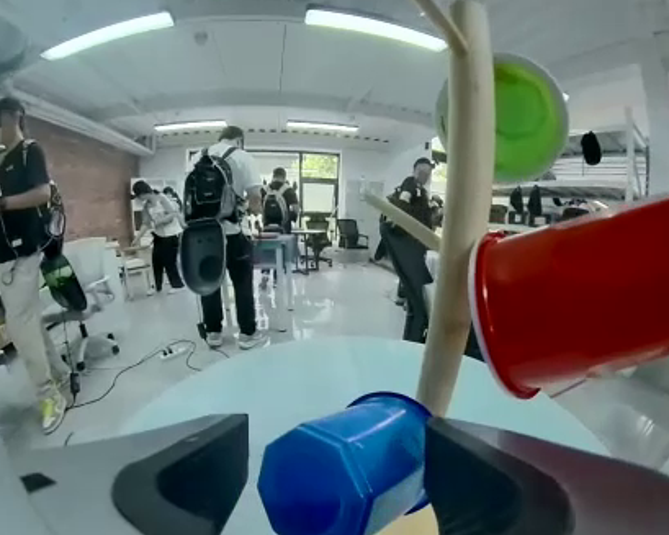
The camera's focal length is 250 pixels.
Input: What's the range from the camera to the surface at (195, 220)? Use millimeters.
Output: 1450
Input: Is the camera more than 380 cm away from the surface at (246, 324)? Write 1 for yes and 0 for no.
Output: 0
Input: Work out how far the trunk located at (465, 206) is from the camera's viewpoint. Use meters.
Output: 0.103
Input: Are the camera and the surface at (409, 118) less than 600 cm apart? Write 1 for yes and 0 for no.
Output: 1
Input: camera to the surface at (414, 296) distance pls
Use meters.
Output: 1.046
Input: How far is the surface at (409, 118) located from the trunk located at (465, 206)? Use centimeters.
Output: 476.6
